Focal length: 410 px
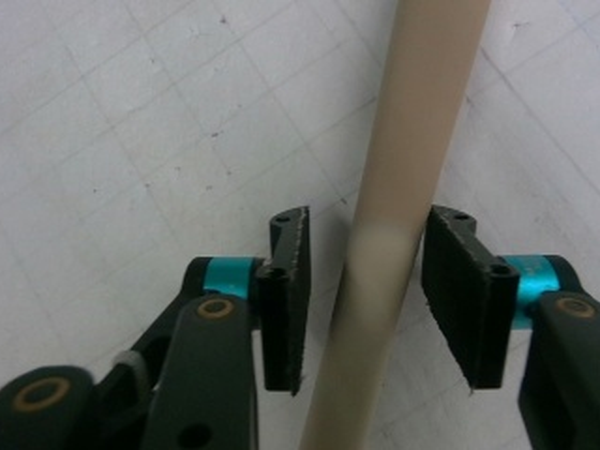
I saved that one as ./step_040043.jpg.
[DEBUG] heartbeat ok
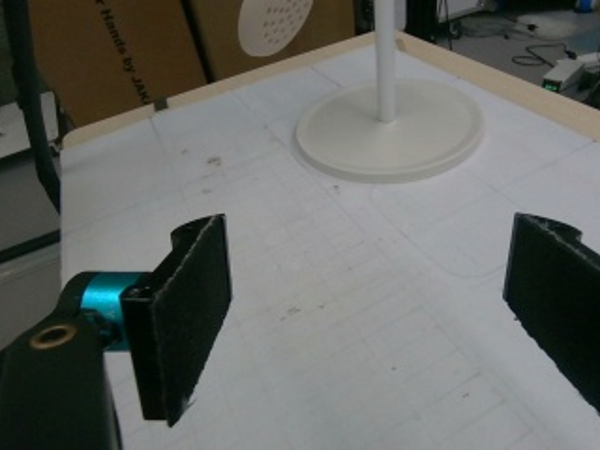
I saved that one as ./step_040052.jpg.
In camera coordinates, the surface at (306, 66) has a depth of 64.5 centimetres.
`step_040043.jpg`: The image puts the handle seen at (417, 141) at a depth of 8.0 centimetres.
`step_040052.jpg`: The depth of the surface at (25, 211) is 171.0 centimetres.
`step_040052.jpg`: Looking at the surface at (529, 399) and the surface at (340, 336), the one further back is the surface at (340, 336).
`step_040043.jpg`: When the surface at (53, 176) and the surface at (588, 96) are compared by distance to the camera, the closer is the surface at (588, 96).
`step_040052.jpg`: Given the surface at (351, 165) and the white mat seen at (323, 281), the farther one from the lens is the surface at (351, 165).
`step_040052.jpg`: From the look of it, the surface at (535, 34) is 227.3 centimetres from the camera.
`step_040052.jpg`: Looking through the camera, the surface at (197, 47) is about 196.5 centimetres away.
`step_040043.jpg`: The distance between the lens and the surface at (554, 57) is 10.3 centimetres.
